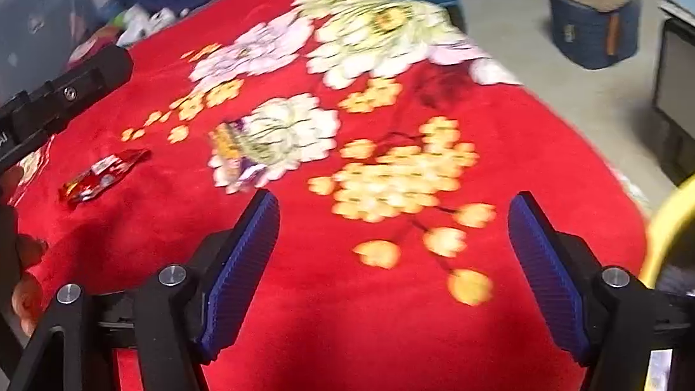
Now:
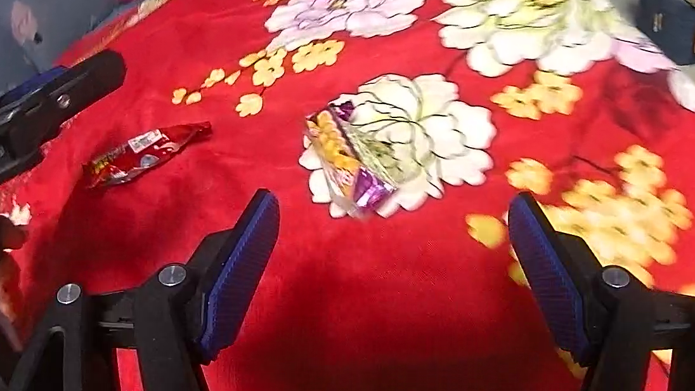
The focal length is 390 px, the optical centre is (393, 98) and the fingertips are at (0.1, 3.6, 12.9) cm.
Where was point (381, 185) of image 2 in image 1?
[256, 165]
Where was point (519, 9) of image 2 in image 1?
[367, 37]
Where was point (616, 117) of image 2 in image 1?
[423, 99]
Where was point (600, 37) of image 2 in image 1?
[421, 45]
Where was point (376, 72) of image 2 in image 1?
[264, 98]
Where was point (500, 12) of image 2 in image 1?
[353, 41]
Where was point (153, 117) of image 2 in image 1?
[109, 150]
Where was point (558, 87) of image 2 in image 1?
[385, 87]
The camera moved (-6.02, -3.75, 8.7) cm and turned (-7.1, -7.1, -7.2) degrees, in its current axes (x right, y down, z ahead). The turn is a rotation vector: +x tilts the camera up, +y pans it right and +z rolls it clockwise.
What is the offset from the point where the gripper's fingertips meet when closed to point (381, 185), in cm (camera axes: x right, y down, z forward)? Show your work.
Match in image 1: (256, 165)
Lens distortion: small
With the camera's turn undone = (256, 165) rotated by (7.1, 7.1, 7.2) degrees = (305, 101)
Disparity in y = 101 - 185 = -84 px
Pixels from centre = 101 - 98 = 3 px
Depth = (focal length * move down - pixels from centre * move ahead) / disparity = (390 * (-3.75) - 3 * 8.7) / (-84) = (-1462.5 - 26.1) / (-84) = -1488.6 / (-84) = 17.7 cm
Right of the camera = (x - centre x) * depth / focal length = (381 - 393) * 17.7 / 390 = -0.5 cm
Down from the camera = (y - centre y) * depth / focal length = (185 - 98) * 17.7 / 390 = 3.9 cm
Offset = (right, down, depth) - fingertips = (-0.5, 3.9, 17.7) - (0.1, 3.6, 12.9) = (-0.6, 0.3, 4.8) cm
Between the fingers? no
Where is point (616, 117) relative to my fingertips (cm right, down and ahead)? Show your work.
Match in image 1: (423, 99)
Lens distortion: too large to triangulate
Depth ≈ 18.1 cm
Right of the camera ≈ 11.7 cm
Down from the camera ≈ 1.0 cm
Offset = (right, down, depth) - fingertips = (11.7, 1.0, 18.1) - (0.1, 3.6, 12.9) = (11.6, -2.6, 5.2) cm
Between the fingers? no
